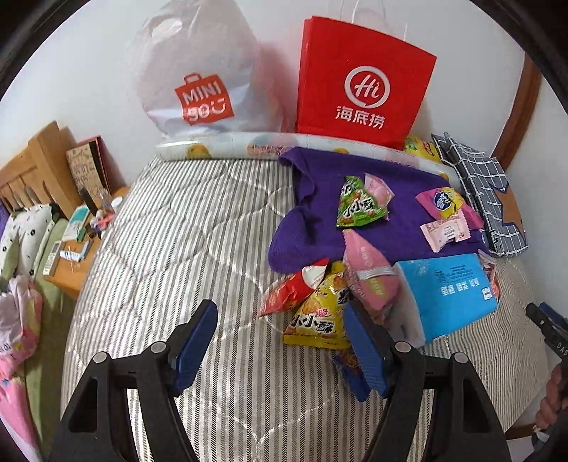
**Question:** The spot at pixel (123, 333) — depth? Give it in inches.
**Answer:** Approx. 7.0 inches.

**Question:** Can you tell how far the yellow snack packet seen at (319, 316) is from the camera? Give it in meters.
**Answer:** Approx. 0.182 meters.

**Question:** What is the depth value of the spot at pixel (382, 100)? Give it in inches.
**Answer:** Approx. 11.7 inches.

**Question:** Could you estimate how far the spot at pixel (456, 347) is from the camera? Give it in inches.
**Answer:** Approx. 7.4 inches.

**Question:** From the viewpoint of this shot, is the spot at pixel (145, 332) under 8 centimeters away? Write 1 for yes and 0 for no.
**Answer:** 0

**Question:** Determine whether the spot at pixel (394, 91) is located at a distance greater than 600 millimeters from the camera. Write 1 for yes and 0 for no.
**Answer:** 0

